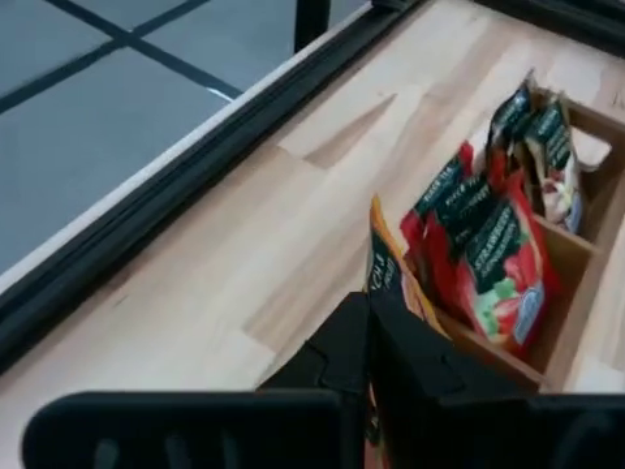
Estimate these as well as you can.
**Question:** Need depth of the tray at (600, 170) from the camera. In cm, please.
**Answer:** 22.9 cm.

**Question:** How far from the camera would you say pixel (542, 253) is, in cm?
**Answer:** 18.9 cm.

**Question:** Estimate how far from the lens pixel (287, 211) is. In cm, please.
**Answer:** 26.1 cm.

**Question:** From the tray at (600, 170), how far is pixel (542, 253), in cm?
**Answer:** 8.3 cm.

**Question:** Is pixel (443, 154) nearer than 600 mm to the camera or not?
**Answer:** Yes.

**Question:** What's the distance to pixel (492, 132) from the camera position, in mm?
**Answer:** 200 mm.

